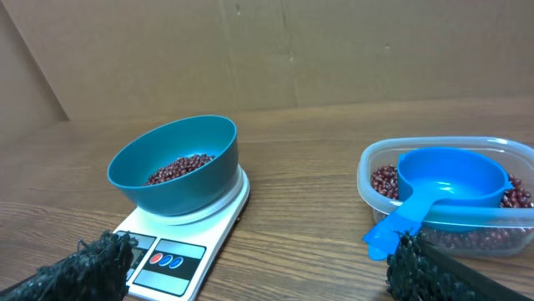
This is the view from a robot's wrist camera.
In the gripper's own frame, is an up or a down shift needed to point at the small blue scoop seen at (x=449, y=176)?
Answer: To aim directly at the small blue scoop seen at (x=449, y=176), the end effector must shift, in its own frame, down.
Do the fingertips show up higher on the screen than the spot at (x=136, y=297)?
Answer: Yes.
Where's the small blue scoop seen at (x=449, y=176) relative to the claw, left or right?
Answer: For the small blue scoop seen at (x=449, y=176), it's right.
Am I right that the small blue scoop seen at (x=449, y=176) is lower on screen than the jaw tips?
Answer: No.
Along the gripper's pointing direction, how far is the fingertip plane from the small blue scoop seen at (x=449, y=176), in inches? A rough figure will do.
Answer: The small blue scoop seen at (x=449, y=176): 7 inches.
